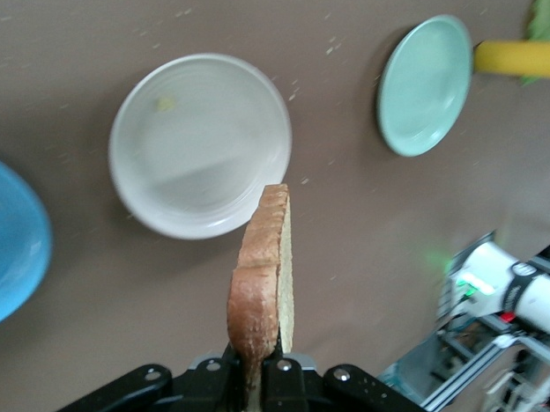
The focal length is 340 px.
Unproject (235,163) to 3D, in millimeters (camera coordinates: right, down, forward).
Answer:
(-46, -50, 402)

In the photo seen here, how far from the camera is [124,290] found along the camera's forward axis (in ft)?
1.307

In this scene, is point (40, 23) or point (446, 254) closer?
point (40, 23)

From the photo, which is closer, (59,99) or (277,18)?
(59,99)

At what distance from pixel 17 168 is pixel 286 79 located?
0.937 feet

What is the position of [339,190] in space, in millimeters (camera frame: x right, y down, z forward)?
(99, -24, 524)

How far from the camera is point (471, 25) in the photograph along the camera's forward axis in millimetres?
535

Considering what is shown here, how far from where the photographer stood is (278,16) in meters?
0.369

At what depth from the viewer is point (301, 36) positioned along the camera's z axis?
391 mm

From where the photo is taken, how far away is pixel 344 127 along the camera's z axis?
18.84 inches

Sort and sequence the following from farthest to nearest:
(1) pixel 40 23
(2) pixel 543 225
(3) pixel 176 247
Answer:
1. (2) pixel 543 225
2. (3) pixel 176 247
3. (1) pixel 40 23

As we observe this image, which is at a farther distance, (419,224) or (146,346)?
(419,224)

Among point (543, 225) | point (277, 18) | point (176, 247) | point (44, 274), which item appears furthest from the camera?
point (543, 225)

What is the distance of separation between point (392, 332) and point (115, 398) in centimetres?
82.4

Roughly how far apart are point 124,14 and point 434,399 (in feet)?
5.290

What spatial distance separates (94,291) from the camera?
379 mm

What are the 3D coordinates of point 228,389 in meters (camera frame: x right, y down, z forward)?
(-0.015, 0.061, 0.111)

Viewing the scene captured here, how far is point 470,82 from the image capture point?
1.939ft

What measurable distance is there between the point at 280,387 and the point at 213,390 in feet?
0.066

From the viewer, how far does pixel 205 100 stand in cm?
35.6

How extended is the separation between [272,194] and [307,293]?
393 millimetres

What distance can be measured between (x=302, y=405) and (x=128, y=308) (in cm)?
37.7

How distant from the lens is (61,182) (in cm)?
32.1
